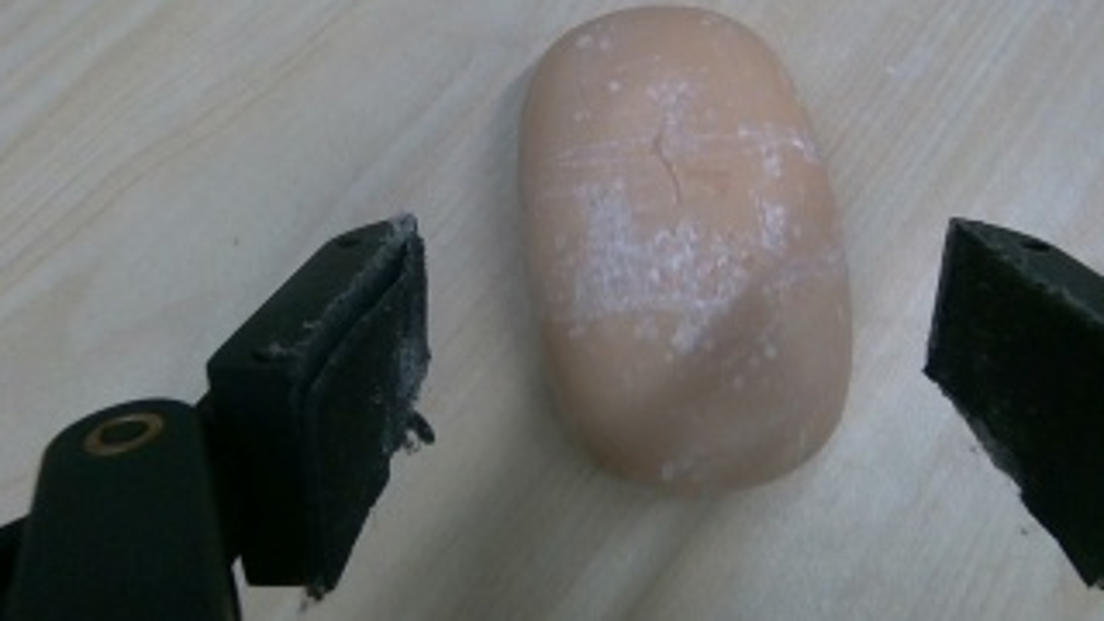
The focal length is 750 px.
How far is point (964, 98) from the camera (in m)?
0.17
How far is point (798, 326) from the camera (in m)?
0.13
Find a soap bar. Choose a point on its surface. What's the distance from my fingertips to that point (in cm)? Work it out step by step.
Where the fingertips would meet: at (678, 267), depth ≈ 11.4 cm
Soap bar: at (681, 225), depth ≈ 12.9 cm
Forward = object depth − fingertip depth = 12.9 − 11.4 = 1.5 cm
Right of the fingertips ≈ 0.2 cm
Down from the fingertips ≈ -0.6 cm
Distance = √(forward² + right² + down²) = √(1.5² + 0.2² + (-0.6)²) = 1.6 cm
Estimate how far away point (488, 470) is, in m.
0.14
